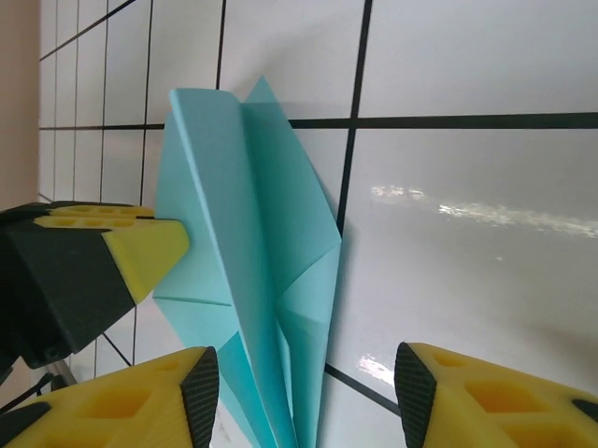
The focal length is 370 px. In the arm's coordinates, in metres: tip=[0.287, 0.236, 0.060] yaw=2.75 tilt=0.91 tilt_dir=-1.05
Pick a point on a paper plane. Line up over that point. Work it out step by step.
Paper plane: at (252, 233)
Where the gripper would land: (408, 329)
Error right in the image ≈ -0.060 m
Error up in the image ≈ 0.036 m
Image right, in the arm's axes = (cos(yaw), sin(yaw)) = (cos(2.75), sin(2.75)) = (-0.924, 0.382)
Image up, in the arm's axes = (-sin(yaw), cos(yaw)) = (-0.382, -0.924)
Move = error right × image right + error up × image up = -0.060 × (-0.924, 0.382) + 0.036 × (-0.382, -0.924) = (0.042, -0.056) m
Target = tip + move = (0.287, 0.236) + (0.042, -0.056) = (0.329, 0.180) m
Length of the move = √(0.042² + (-0.056)²) = 0.070 m
Lined up to begin with (within 0.02 m)? 0.070 ≥ 0.02, so no
